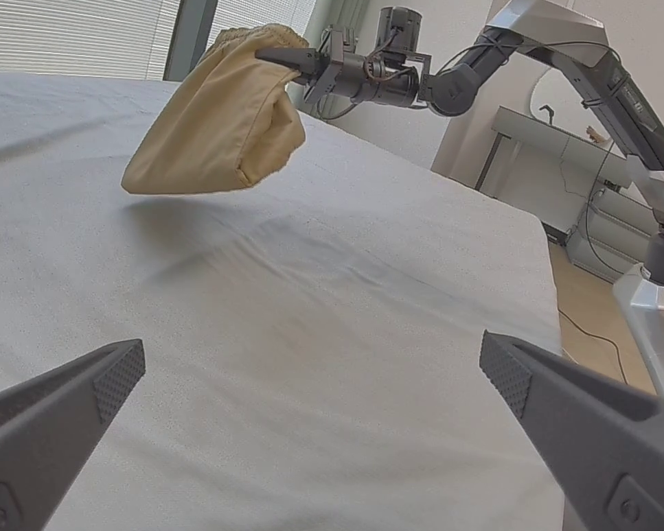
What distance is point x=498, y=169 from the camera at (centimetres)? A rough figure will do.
I'd say 251 cm.
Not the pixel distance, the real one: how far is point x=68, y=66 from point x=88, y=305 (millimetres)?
Close to 1215 mm.
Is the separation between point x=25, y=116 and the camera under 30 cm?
nope
